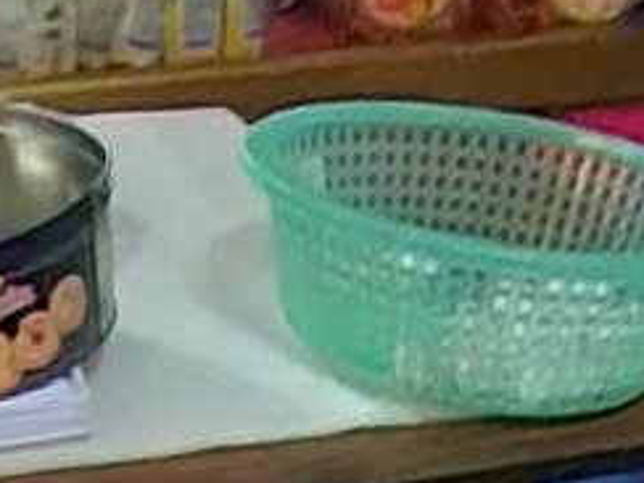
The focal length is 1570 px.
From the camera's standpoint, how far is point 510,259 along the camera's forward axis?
2.193 ft

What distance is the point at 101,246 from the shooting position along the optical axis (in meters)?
0.709

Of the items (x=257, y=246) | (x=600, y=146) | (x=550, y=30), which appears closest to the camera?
(x=600, y=146)

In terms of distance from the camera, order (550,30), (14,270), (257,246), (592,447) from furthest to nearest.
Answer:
1. (550,30)
2. (257,246)
3. (592,447)
4. (14,270)

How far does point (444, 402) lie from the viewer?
715mm

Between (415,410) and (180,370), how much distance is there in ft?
0.411

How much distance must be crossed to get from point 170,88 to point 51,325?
0.656m

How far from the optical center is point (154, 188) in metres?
0.970

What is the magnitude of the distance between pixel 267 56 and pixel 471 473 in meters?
0.709

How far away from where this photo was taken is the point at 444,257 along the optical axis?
2.197 feet

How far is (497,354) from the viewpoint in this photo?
0.697 metres

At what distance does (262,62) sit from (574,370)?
696 mm

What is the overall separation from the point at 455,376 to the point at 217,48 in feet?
2.145

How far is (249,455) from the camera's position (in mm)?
710

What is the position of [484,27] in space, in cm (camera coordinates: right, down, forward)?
(14.7, -19.4, 145.4)

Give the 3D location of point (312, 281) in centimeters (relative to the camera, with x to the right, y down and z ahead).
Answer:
(-0.4, 1.9, 74.3)

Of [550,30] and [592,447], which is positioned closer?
[592,447]

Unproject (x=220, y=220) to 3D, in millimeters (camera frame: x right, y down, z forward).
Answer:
(-62, -13, 958)

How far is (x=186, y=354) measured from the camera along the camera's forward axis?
793mm

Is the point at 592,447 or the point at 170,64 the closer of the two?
the point at 592,447

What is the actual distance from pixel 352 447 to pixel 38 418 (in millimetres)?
144

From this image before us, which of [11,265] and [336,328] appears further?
[336,328]

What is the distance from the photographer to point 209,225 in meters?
0.955
